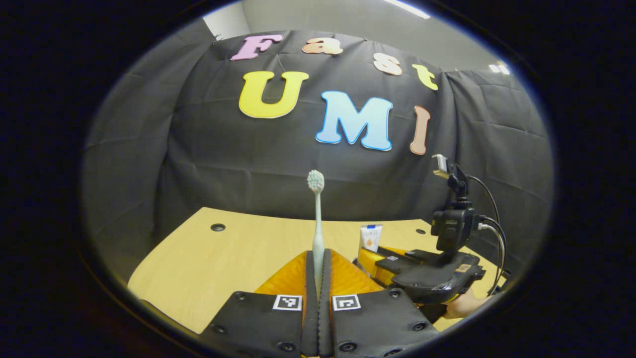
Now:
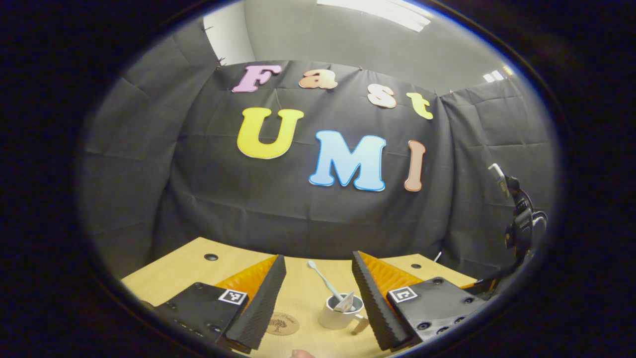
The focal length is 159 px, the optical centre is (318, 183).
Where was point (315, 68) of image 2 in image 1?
[319, 36]
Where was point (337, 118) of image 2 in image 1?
[343, 81]
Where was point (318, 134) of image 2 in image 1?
[324, 94]
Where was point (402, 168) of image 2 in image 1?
[408, 131]
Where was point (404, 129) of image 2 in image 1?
[410, 95]
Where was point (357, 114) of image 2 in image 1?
[363, 78]
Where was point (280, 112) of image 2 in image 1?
[284, 74]
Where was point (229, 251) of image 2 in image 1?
[236, 219]
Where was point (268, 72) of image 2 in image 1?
[269, 41]
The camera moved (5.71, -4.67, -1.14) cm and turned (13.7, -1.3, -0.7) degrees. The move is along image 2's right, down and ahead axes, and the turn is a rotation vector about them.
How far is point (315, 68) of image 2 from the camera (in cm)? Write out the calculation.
Match in image 1: (319, 36)
Lens distortion: too large to triangulate
Estimated depth: about 95.1 cm
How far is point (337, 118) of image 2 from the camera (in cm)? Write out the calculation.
Match in image 1: (343, 81)
Lens distortion: too large to triangulate
Estimated depth: about 92.3 cm
